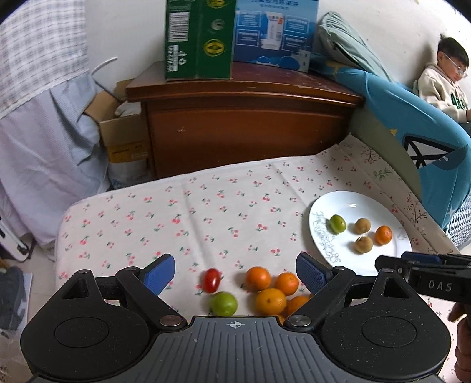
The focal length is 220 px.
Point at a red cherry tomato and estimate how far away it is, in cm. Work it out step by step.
Position in the image: (211, 280)
Endpoints: (208, 293), (214, 268)
Apparent size = sqrt((214 - 208)**2 + (293 - 268)**2) = 26 px
Actual size ~ 3.0 cm
Distance = focal length * actual size / apparent size = 220 * 3.0 / 26 = 25.4 cm
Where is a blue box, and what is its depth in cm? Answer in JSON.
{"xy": [273, 29], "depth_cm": 45.2}
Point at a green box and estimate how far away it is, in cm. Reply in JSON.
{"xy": [200, 38], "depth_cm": 27.4}
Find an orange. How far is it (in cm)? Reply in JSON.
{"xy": [384, 235], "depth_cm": 29.7}
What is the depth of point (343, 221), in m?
0.315
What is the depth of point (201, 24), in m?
0.256
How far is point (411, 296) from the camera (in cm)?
6.0
